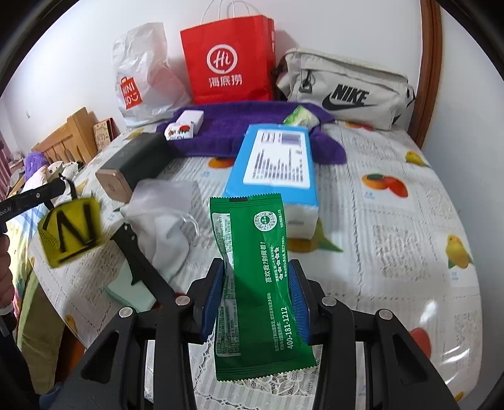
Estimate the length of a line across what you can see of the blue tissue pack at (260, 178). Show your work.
Physical span ~ 8.5 cm
Edge pixels: (230, 175), (315, 184)
Span in the image = sqrt((315 - 230)**2 + (184 - 175)**2) = 85 px
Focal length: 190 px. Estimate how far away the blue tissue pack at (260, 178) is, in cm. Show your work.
Distance = focal length * physical span / span in the image = 190 * 8.5 / 85 = 19.0 cm
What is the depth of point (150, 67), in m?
0.346
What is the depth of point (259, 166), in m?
0.196
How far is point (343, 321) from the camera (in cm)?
6.2
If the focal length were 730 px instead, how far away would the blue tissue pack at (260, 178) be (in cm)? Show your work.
Distance = focal length * physical span / span in the image = 730 * 8.5 / 85 = 73.0 cm
